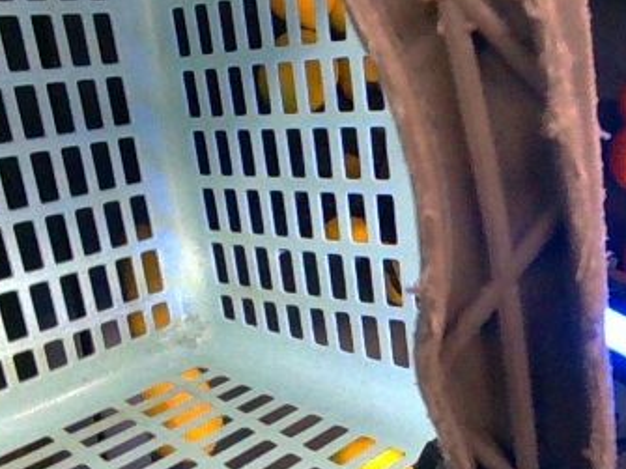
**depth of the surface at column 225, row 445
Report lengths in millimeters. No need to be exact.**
302 millimetres from the camera.

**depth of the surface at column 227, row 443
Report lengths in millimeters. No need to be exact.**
303 millimetres from the camera.

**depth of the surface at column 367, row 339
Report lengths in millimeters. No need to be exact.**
308 millimetres from the camera.

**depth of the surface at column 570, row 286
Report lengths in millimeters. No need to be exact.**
63 millimetres from the camera.

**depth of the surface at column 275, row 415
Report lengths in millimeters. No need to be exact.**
317 millimetres from the camera.

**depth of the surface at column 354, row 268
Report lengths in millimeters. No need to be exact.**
303 millimetres from the camera.

